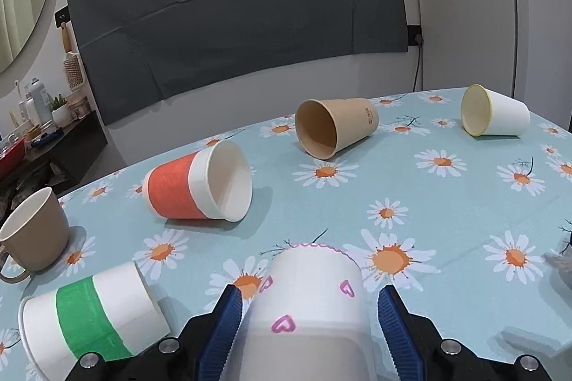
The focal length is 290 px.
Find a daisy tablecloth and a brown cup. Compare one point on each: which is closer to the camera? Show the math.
Daisy tablecloth: at (449, 204), depth ≈ 23.5 cm
Brown cup: at (337, 128), depth ≈ 28.3 cm
Depths: 23.5 < 28.3
Closer: daisy tablecloth
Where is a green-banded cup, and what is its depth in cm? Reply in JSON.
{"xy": [90, 325], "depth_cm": 11.5}
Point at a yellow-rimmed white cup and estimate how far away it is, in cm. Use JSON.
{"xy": [495, 117], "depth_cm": 29.3}
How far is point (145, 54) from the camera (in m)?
0.689
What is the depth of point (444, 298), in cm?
16.6
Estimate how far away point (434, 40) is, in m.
0.870
